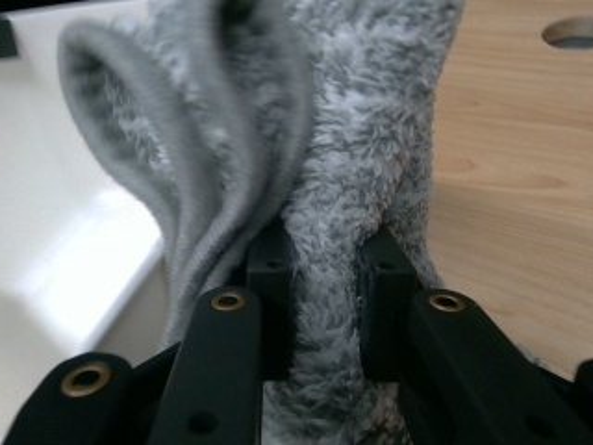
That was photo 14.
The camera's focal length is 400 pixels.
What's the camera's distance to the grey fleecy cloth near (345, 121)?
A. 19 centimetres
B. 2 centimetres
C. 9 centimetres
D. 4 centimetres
C
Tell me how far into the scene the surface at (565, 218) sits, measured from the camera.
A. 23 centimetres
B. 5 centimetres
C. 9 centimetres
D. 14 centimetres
A
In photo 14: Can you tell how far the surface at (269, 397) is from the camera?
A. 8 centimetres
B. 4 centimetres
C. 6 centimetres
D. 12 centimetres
A
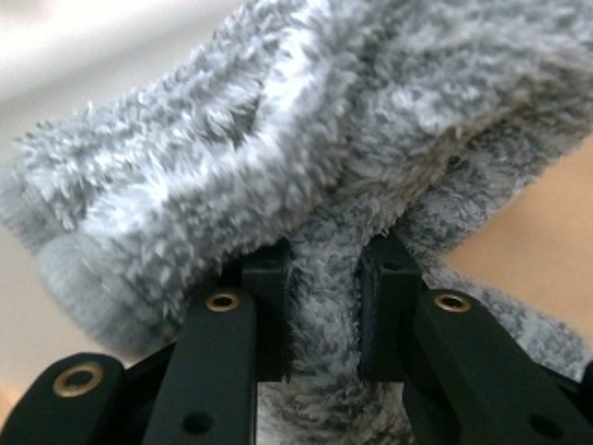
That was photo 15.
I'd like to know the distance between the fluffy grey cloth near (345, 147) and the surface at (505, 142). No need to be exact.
4 centimetres.
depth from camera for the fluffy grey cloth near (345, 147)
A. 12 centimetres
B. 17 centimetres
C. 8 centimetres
C
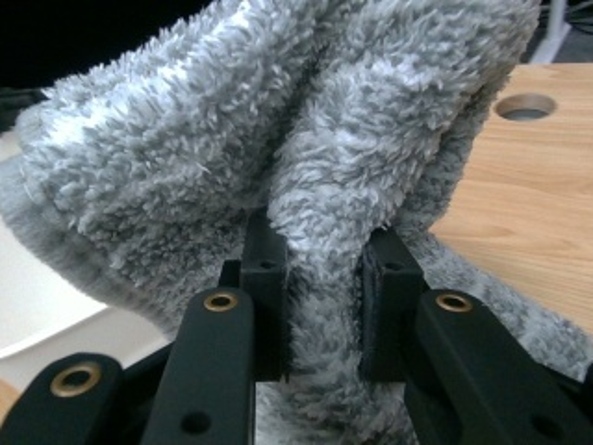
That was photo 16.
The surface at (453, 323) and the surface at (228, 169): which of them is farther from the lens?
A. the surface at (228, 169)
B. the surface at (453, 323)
A
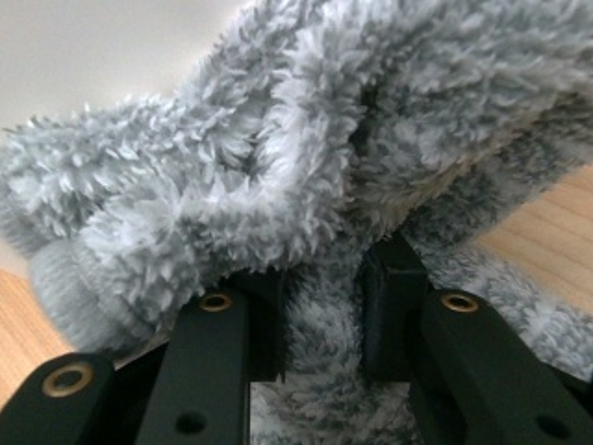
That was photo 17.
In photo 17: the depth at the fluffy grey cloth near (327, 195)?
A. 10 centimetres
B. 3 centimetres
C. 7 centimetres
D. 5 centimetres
C
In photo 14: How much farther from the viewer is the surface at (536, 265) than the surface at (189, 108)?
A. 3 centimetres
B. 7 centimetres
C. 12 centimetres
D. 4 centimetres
C
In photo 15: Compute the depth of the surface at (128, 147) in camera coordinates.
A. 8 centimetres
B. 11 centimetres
A
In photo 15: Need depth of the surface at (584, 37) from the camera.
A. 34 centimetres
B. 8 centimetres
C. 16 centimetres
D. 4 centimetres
B
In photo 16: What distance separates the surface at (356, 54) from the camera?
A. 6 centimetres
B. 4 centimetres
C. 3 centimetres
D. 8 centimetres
D
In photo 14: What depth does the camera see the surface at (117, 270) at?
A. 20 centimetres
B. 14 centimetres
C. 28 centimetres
C
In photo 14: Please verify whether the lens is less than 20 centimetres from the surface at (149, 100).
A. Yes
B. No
A
